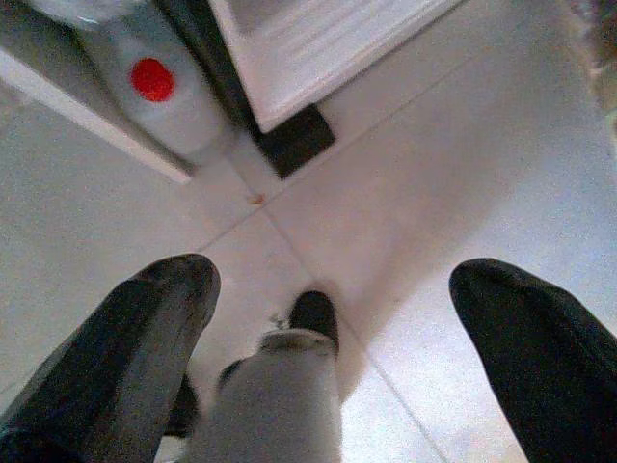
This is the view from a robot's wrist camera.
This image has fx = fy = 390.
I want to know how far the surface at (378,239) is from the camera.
Somewhere near 0.628 meters.

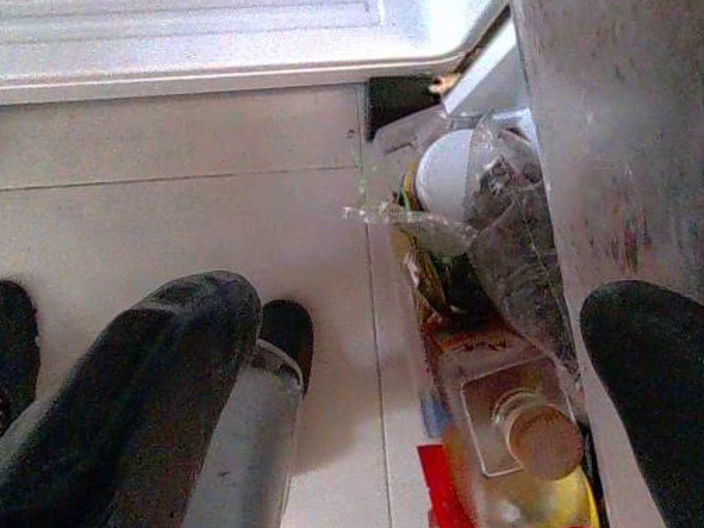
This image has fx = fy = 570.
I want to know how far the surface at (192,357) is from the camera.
Somewhere near 0.079 meters.

